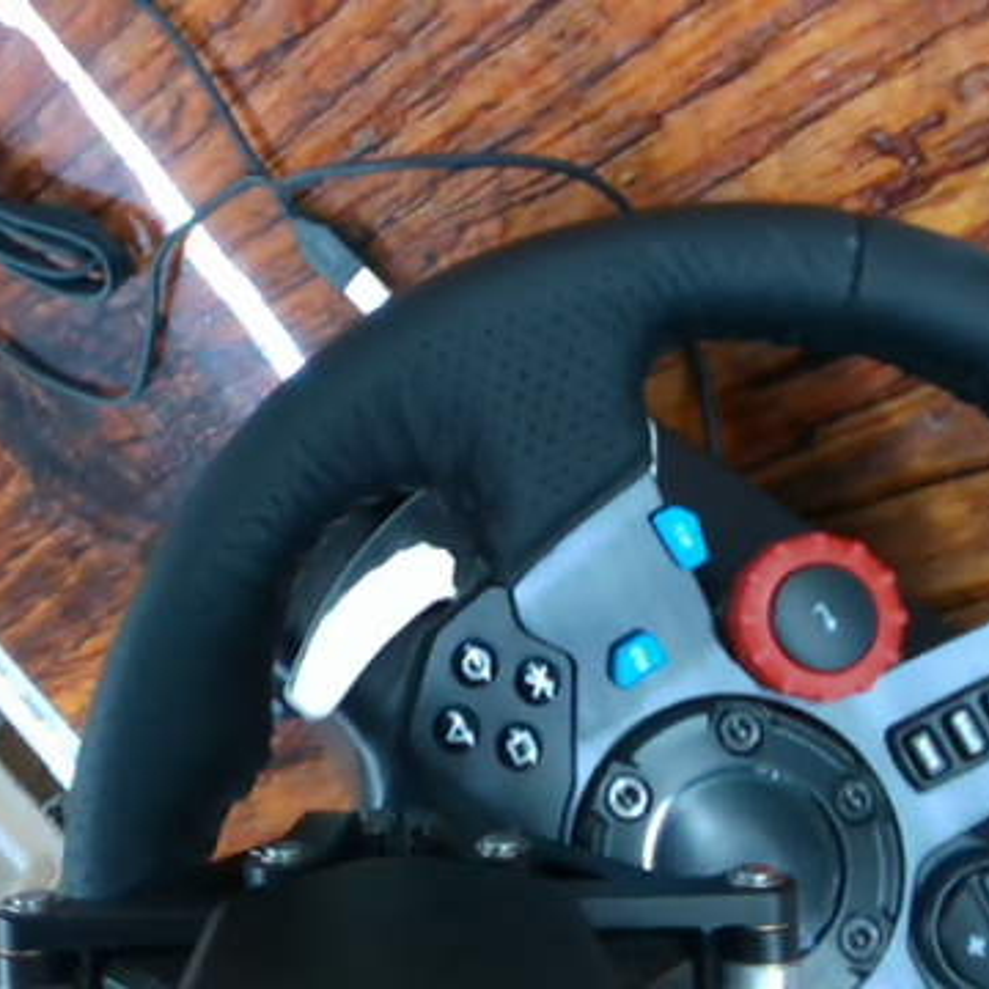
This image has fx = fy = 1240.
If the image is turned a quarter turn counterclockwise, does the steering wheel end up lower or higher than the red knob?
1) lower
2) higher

1

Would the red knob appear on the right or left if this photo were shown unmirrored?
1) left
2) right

2

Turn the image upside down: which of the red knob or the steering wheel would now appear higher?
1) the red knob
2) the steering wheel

1

